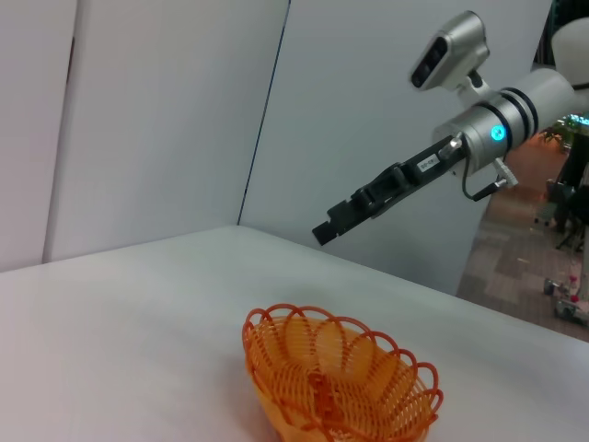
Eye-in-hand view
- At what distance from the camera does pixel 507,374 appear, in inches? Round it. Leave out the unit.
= 22
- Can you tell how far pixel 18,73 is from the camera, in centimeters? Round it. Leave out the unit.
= 46
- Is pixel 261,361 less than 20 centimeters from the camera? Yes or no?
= No
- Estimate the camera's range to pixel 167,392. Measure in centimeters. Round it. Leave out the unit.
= 38
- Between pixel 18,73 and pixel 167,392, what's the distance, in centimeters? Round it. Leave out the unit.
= 29
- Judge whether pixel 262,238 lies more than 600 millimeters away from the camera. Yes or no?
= Yes
